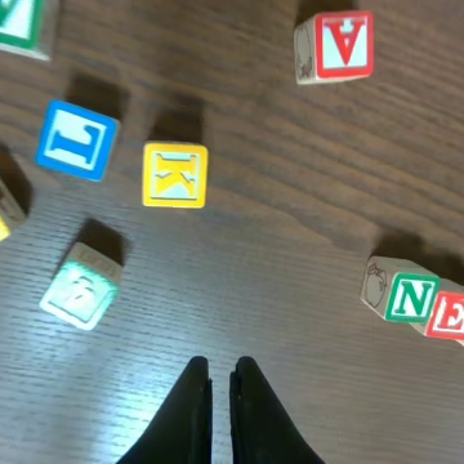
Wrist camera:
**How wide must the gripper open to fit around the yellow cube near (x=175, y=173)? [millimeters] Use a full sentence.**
Edge to edge, the yellow cube near (x=175, y=173) spans 30mm.

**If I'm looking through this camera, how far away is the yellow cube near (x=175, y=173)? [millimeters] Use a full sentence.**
Measured from the camera, the yellow cube near (x=175, y=173) is 201mm away.

